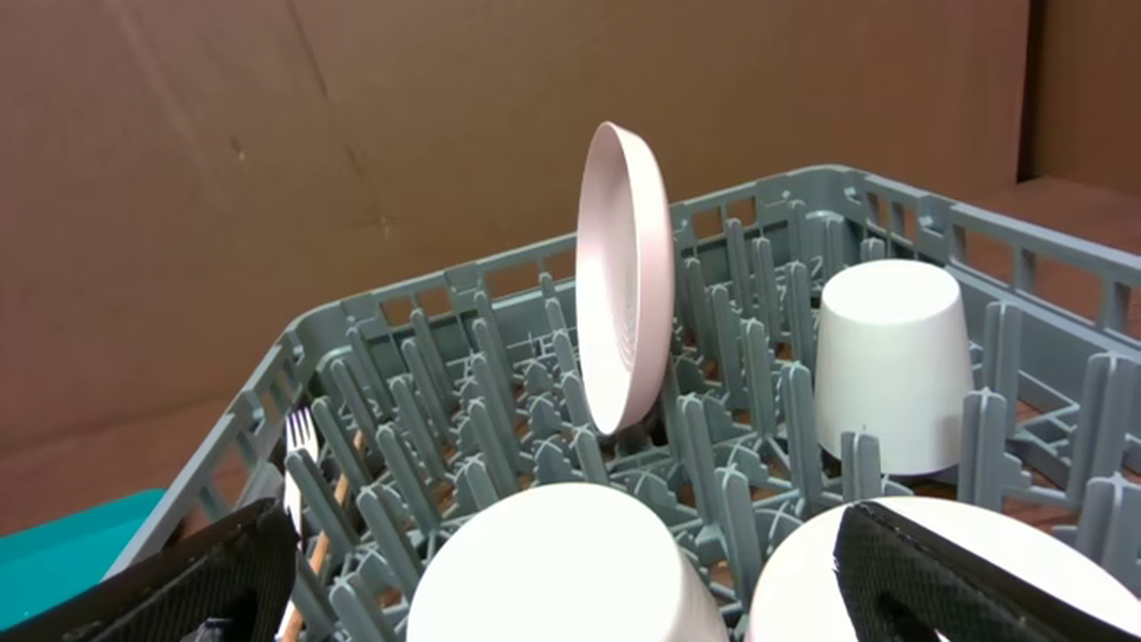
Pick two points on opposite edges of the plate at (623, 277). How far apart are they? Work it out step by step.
Real size ≈ 15.4 cm
Opposite edges: (624, 129), (624, 428)
Size in pixels = 428 - 129 = 299 px
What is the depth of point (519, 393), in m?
0.479
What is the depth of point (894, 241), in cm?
41.0
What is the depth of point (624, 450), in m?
0.357
